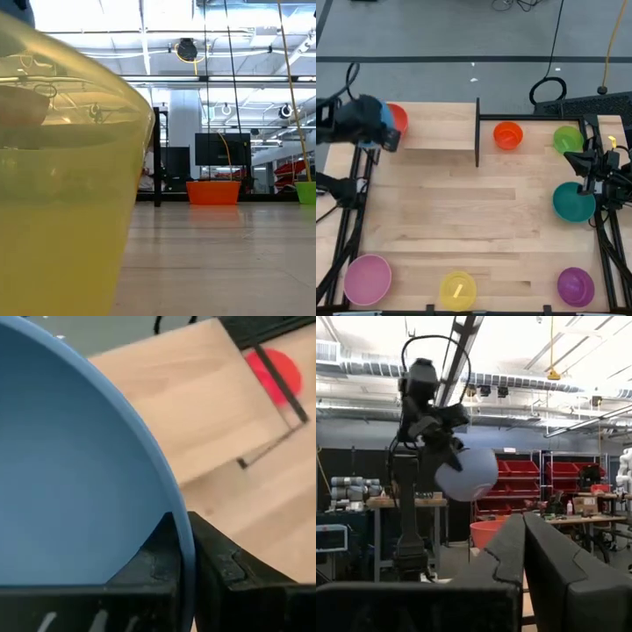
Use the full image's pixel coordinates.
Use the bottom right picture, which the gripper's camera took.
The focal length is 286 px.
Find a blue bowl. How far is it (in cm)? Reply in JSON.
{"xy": [467, 474], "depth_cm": 60.8}
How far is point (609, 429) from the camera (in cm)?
543.9
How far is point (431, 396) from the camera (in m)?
0.596
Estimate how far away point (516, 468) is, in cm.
462.8
